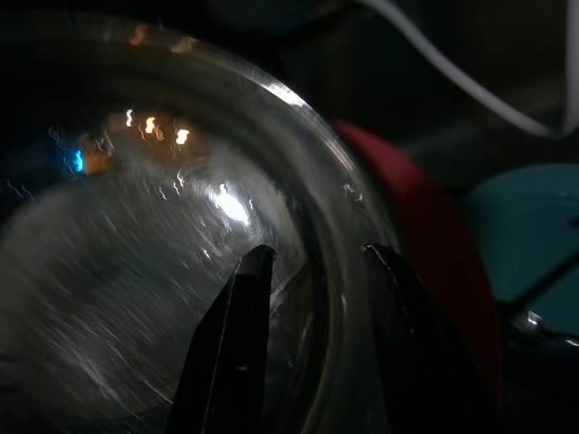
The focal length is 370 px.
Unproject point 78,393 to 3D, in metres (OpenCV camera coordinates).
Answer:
(-0.078, 0.065, 0.132)

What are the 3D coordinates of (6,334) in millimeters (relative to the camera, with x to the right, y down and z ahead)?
(-109, 45, 139)

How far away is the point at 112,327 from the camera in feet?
0.463

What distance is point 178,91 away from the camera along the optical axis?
15.0 centimetres

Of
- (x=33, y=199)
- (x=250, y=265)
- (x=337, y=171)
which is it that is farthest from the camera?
(x=33, y=199)

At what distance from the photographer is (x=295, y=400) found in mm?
126

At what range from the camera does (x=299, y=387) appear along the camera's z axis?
0.129 m

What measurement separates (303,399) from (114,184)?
11.6 cm

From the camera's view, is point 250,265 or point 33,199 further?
point 33,199

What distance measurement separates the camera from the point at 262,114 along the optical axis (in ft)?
0.463

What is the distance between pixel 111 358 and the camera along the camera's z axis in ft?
0.450

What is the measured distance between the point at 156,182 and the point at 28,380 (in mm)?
87

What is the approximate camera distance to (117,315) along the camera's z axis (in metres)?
0.143

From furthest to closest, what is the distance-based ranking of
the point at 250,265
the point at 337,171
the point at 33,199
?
the point at 33,199 > the point at 337,171 > the point at 250,265

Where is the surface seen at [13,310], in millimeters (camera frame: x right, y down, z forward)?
(-109, 37, 142)

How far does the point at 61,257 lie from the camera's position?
0.493ft

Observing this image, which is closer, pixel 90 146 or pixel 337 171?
pixel 337 171

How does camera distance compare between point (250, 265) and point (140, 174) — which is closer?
point (250, 265)

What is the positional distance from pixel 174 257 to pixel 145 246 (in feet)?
0.043

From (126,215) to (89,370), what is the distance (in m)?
0.061

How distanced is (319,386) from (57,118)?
0.494ft

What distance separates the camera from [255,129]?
0.483 ft
